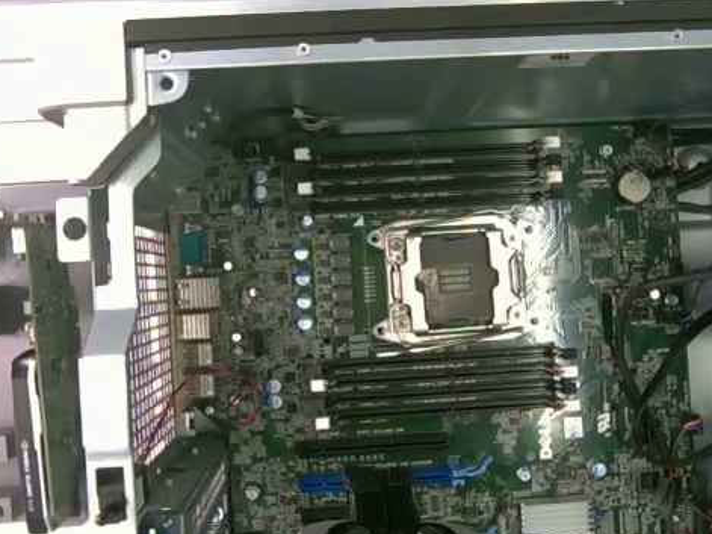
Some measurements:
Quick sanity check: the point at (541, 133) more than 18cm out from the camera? yes
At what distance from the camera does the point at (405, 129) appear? It's roughly 35.1cm from the lens.
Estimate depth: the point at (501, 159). 36.1cm or so.
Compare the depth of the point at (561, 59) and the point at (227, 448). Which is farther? The point at (227, 448), by depth.
